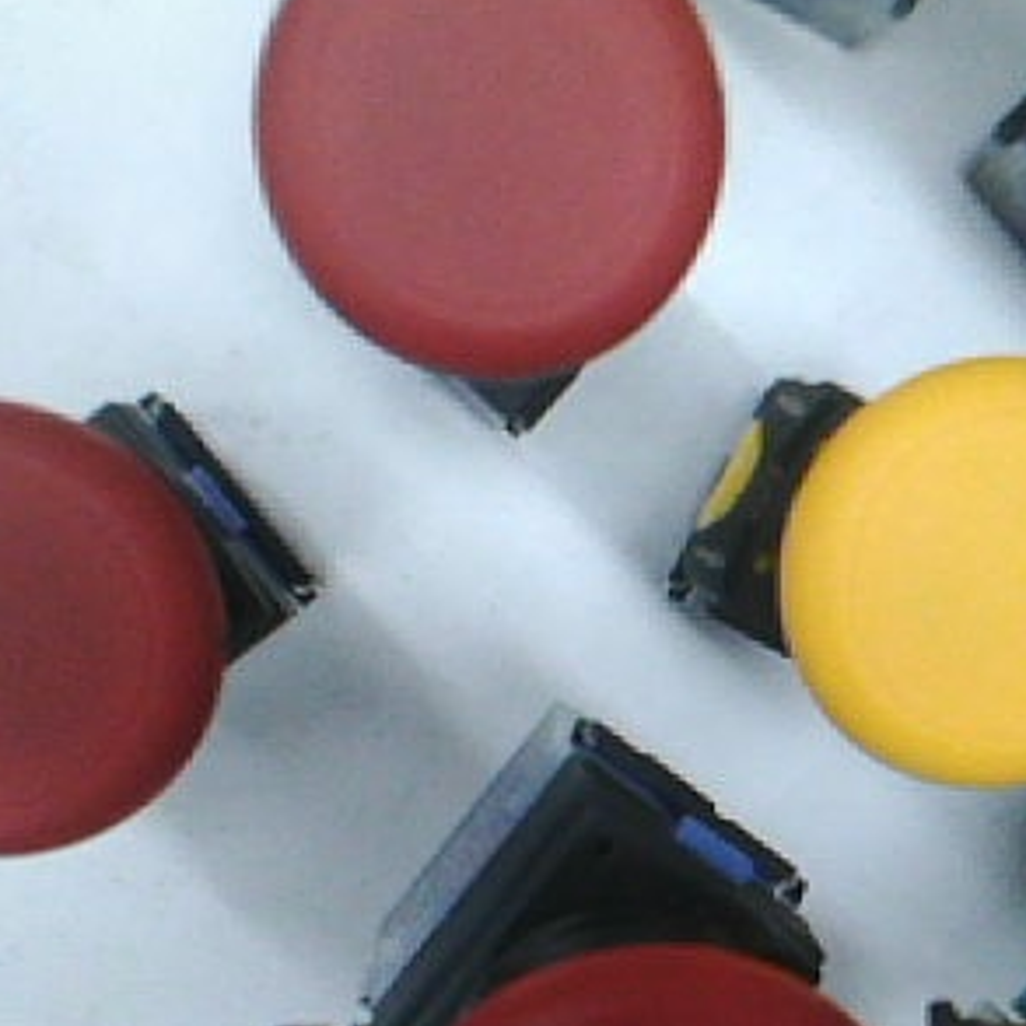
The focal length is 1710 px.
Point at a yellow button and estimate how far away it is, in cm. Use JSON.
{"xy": [996, 548], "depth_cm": 14.9}
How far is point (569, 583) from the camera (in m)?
0.221
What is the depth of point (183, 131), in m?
0.207
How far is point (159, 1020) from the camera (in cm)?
22.4
